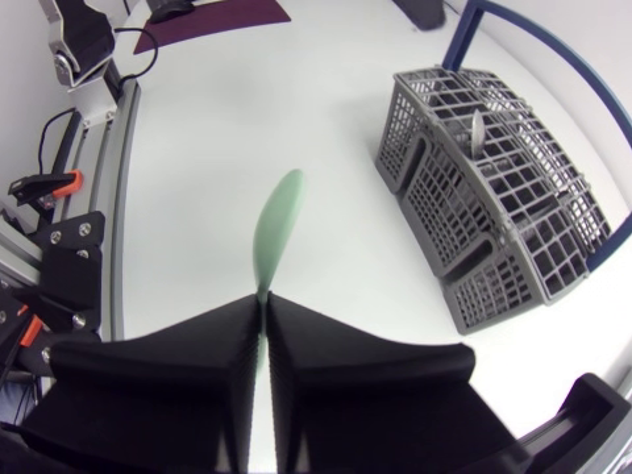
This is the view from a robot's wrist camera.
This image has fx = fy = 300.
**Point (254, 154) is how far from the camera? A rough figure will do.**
33 cm or so.

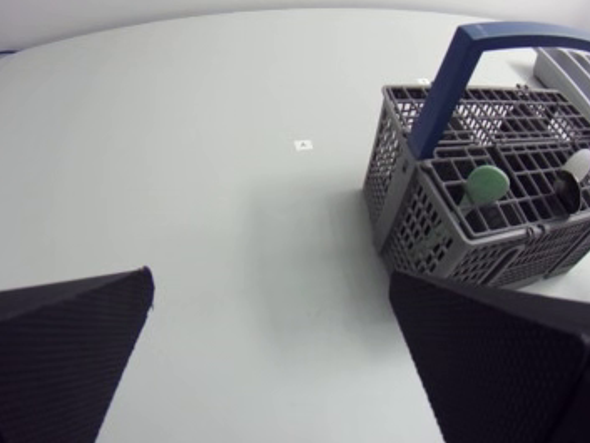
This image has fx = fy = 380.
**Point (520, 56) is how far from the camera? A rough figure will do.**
60 cm or so.

